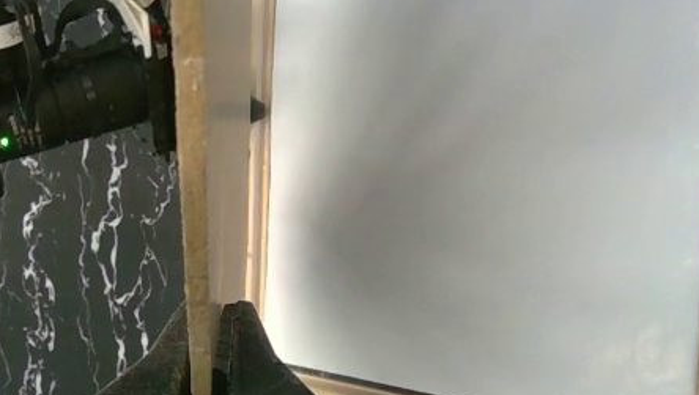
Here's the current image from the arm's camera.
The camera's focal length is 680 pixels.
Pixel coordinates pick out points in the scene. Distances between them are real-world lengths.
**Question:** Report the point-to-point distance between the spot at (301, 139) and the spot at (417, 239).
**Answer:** I get 12.2 centimeters.

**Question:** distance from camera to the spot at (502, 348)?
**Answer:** I'd estimate 46.9 centimeters.

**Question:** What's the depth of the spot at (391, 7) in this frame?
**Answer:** The camera is 50.4 centimeters from the spot at (391, 7).

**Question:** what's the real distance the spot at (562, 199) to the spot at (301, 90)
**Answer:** The distance is about 20.9 centimeters.

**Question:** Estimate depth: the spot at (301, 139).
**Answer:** Approximately 53.9 centimeters.

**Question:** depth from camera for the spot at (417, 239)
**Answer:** Roughly 49.7 centimeters.

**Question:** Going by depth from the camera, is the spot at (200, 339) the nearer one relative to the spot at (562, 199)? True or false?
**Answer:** True

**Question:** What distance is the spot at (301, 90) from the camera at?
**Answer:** Approximately 53.8 centimeters.

